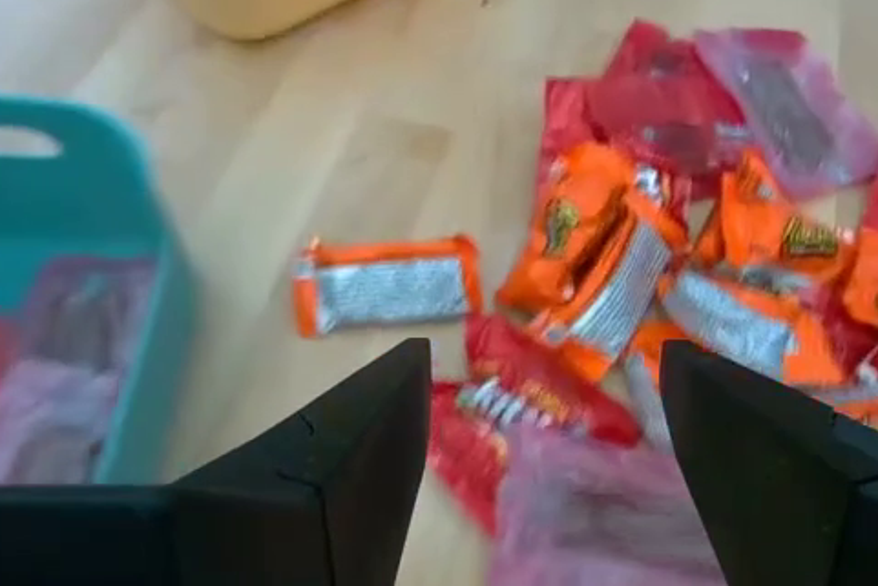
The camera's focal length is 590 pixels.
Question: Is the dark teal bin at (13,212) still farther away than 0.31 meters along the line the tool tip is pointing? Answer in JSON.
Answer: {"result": false}

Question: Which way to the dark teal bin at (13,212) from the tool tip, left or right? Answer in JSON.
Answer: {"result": "left"}

